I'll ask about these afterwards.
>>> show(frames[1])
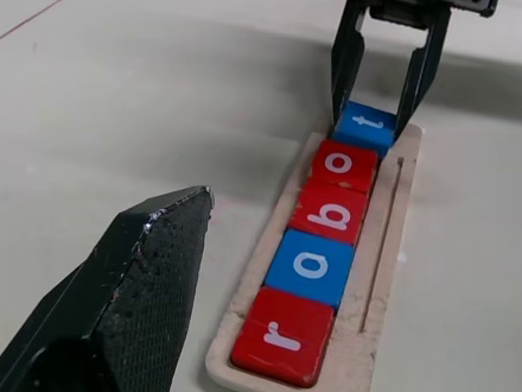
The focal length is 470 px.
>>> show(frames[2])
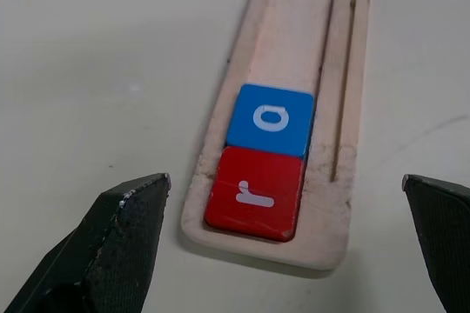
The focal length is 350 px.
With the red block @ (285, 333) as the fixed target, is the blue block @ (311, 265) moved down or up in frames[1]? Down
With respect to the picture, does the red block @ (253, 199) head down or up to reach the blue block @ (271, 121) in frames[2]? Up
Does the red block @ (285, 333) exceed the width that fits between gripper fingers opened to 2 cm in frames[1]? Yes
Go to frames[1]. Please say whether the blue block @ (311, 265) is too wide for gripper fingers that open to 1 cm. Yes
